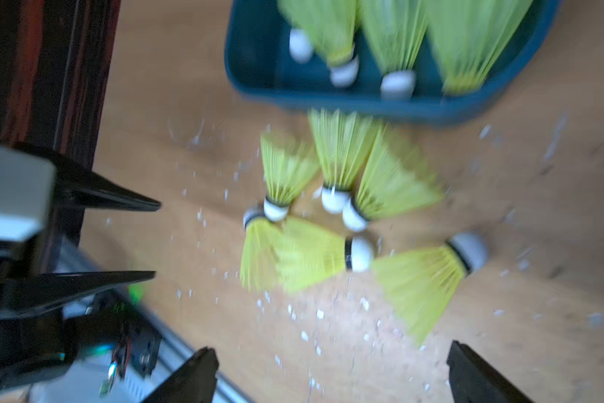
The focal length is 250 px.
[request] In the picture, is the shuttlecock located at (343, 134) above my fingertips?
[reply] yes
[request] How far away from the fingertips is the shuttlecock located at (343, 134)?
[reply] 5.8 inches
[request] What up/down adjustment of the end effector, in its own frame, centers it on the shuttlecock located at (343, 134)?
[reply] up by 2.3 inches
